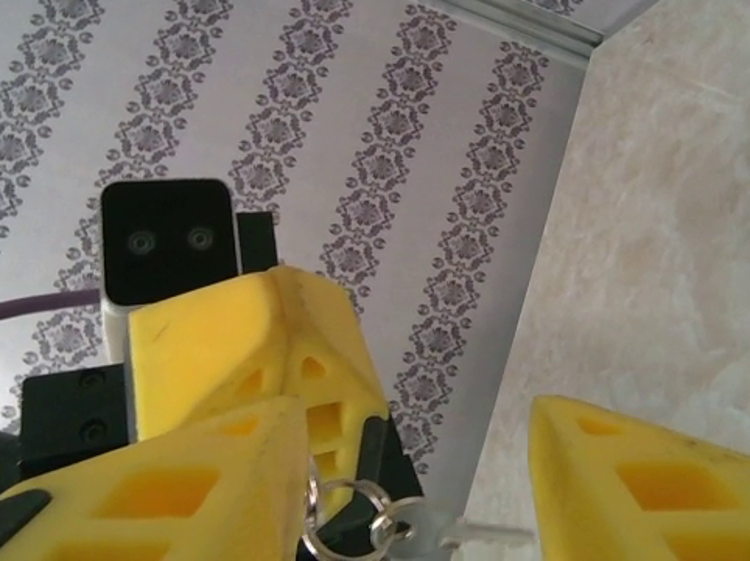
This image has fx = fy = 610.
- how far is the key in front of gripper along the direction its pointing
Reply in plain English.
- 4.1 cm or so.
- wrist view, fingers at the key, up or down? Reply in plain English.
- Head down to aim at the key.
- Where does the key sit laterally compared with the fingertips? Reply in plain English.
- 0.2 cm right, roughly.
